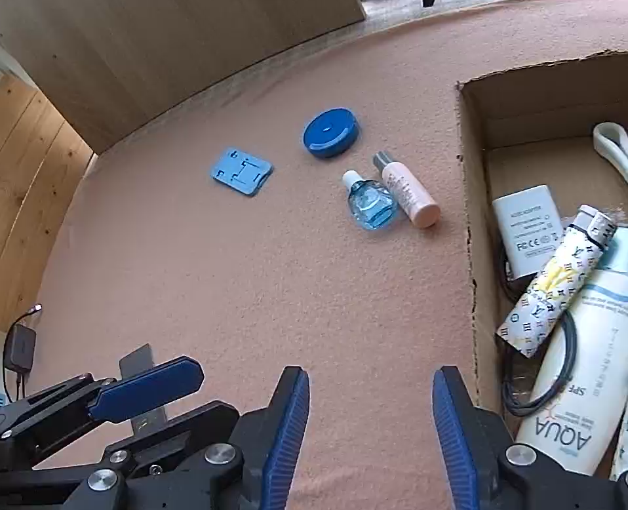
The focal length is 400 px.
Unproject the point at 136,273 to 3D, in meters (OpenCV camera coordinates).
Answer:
(-0.198, 0.019, 0.420)

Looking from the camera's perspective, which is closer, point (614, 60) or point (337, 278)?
point (614, 60)

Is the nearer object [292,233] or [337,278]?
[337,278]

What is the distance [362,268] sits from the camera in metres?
0.273

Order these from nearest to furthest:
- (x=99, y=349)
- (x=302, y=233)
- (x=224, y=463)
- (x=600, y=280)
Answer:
(x=224, y=463), (x=600, y=280), (x=302, y=233), (x=99, y=349)

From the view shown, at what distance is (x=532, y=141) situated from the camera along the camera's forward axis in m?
0.239

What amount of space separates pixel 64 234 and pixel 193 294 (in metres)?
0.424

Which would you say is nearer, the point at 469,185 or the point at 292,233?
the point at 469,185

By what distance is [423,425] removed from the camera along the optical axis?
20.6cm

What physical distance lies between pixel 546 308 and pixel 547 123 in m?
0.135

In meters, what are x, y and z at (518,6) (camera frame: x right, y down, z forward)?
(0.197, -0.260, 0.318)

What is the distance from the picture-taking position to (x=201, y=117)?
0.506 m

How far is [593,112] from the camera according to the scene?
20.5 cm

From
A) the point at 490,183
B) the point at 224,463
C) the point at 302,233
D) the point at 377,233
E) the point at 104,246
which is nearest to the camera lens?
the point at 224,463

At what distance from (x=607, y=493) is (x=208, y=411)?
140 millimetres

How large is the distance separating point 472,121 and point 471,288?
0.125m

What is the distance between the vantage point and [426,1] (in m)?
0.388

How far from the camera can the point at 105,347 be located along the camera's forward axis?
398 mm

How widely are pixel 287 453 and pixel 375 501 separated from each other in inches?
5.92

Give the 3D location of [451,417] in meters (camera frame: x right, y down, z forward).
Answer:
(0.033, 0.040, 0.089)

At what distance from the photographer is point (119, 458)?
11.8cm

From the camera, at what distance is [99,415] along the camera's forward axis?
0.172 m

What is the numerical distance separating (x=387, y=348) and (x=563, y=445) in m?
0.123
